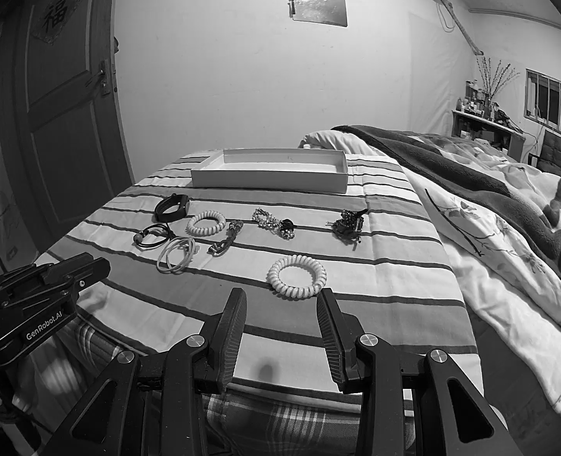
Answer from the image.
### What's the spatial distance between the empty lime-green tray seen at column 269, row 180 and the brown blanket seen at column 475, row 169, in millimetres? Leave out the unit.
703

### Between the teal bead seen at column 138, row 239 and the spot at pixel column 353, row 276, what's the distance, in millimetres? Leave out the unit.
263

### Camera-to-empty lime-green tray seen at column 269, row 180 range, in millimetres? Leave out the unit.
384

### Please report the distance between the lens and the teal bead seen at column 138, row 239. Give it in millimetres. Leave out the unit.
273

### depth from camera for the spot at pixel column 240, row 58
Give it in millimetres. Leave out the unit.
1131

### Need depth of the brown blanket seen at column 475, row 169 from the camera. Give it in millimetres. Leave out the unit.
579

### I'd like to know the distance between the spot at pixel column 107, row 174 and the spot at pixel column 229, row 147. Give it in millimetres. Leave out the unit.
748

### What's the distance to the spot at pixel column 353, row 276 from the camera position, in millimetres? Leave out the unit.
219

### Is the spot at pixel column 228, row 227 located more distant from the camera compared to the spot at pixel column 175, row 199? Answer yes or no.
No

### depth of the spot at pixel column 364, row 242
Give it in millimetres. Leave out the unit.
264

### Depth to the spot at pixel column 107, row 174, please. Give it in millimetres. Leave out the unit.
969

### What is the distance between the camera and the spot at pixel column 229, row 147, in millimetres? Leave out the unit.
1406

